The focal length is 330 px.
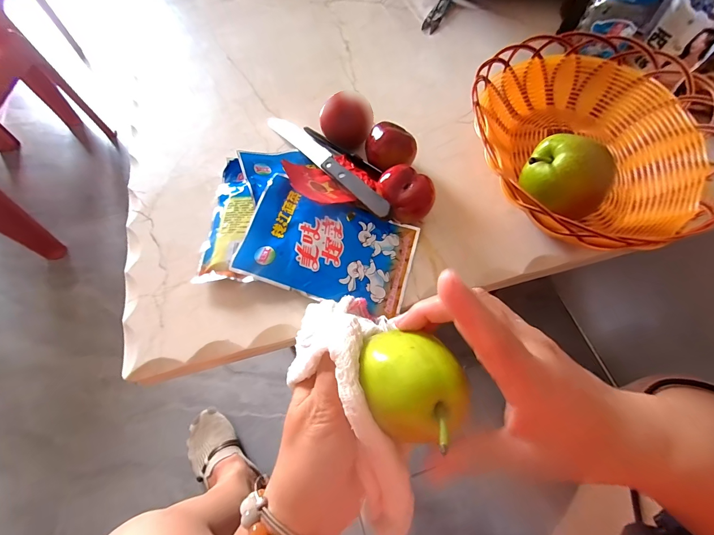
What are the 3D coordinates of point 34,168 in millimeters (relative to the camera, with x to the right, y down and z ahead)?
(-943, -289, 958)

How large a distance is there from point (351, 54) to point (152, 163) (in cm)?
29.2

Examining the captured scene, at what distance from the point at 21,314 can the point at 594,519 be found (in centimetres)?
108.9

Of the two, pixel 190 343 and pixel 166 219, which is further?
pixel 166 219

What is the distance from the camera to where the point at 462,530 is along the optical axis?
1.923 feet

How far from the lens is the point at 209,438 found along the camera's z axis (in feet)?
1.998

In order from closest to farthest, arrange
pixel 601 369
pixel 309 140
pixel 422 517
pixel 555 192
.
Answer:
pixel 555 192 < pixel 309 140 < pixel 422 517 < pixel 601 369

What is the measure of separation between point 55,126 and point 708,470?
1514 millimetres

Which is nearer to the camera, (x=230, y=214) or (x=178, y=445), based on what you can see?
(x=230, y=214)

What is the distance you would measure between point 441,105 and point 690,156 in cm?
24.4

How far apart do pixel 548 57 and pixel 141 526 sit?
1.961ft

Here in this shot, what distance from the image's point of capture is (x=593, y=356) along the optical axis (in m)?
0.744

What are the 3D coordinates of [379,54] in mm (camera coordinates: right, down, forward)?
(30, -289, 444)

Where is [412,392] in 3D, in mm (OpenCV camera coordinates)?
(29, 65, 171)

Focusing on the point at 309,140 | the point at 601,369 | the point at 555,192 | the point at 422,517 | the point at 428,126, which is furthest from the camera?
the point at 601,369

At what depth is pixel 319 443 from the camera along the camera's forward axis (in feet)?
0.617

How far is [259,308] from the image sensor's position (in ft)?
0.916

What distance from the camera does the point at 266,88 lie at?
1.356 feet

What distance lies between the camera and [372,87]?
16.31 inches

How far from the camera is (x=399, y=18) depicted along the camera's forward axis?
484 mm

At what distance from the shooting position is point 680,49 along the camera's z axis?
35.8 cm

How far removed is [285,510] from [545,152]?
302 millimetres

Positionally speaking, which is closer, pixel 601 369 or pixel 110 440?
pixel 110 440
